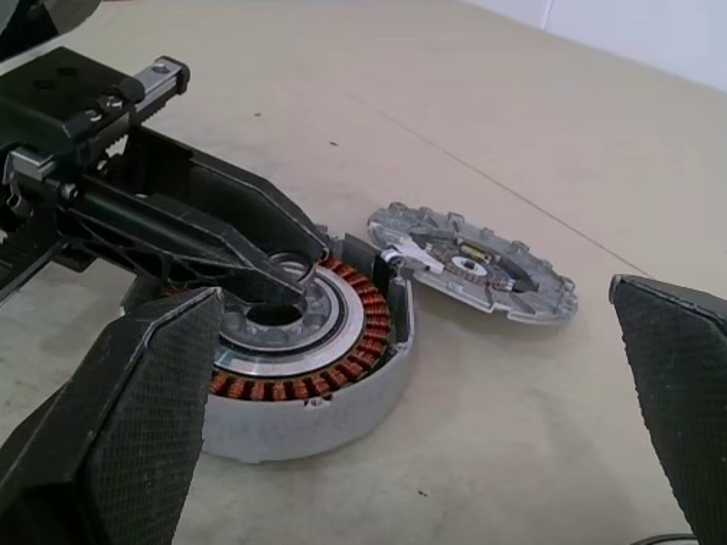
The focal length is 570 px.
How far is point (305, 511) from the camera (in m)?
0.150
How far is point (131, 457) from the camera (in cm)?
6.7
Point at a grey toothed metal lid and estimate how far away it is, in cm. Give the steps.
Position in the image: (455, 255)
Edges: (370, 217), (575, 310)
Apparent size = √((575 - 370)² + (310 - 217)²) = 225 px
Actual size ≈ 9.1 cm
Distance = focal length × actual size / apparent size = 570 × 9.1 / 225 = 23.1 cm
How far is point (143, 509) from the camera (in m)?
0.069
